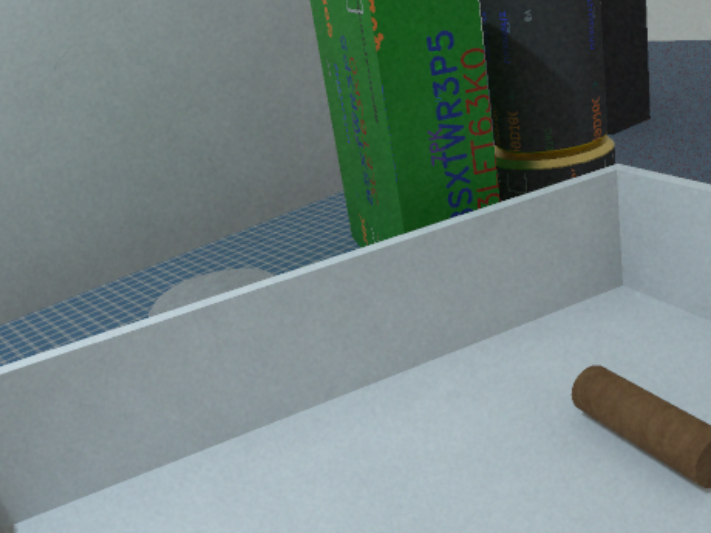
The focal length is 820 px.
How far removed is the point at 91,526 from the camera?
1.171 feet

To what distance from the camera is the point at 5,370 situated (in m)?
0.35

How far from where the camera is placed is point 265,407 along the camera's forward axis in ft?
1.34

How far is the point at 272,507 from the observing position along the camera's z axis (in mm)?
349

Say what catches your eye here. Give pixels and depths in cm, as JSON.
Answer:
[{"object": "box", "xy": [407, 96], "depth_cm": 44.5}, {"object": "cylinder", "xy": [656, 427], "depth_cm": 32.7}, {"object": "can", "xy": [544, 64], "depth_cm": 50.1}]

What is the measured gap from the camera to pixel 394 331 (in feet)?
1.41

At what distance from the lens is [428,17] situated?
43.4 cm

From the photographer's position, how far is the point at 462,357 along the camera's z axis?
1.449ft

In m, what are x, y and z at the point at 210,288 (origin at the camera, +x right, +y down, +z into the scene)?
(-0.090, 0.014, 0.509)

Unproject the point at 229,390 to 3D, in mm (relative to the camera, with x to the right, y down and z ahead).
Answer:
(-61, 60, 396)

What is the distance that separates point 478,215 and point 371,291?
0.07 metres

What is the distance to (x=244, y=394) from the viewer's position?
0.40 metres

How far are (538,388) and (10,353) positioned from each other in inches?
14.21
